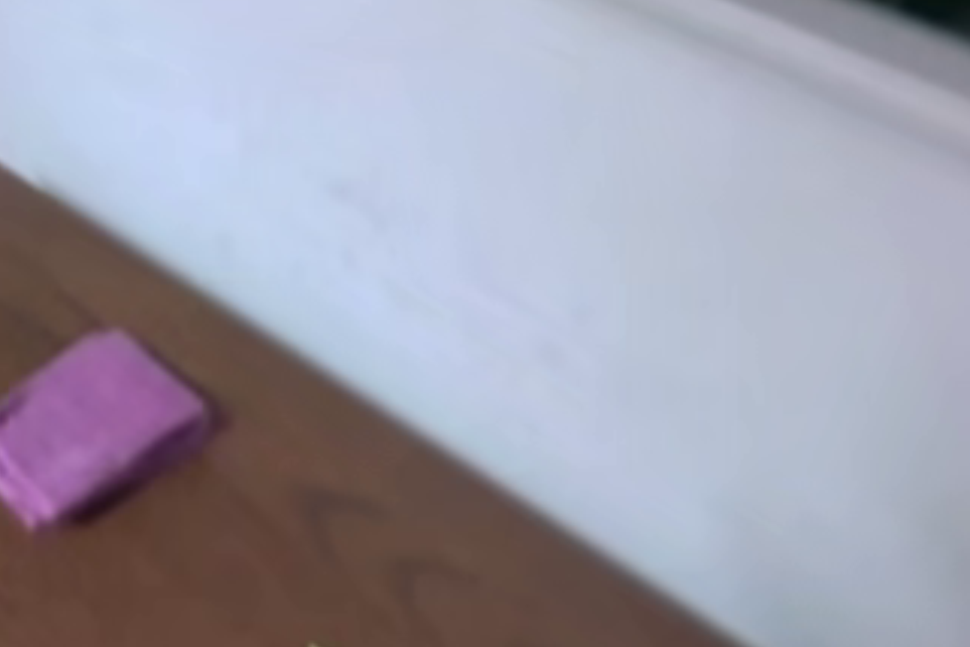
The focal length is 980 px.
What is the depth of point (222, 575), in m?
0.680
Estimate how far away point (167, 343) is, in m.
0.822
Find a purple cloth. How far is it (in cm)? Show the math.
Position in the image: (98, 421)
Endpoints: (5, 497), (164, 373)
Span in the image = √((164 − 5)² + (497 − 373)²) = 202 px
Actual span ≈ 14.5 cm
Depth = focal length × actual span ÷ span in the image = 980 × 14.5 ÷ 202 = 70.3 cm
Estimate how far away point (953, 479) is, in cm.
52.0
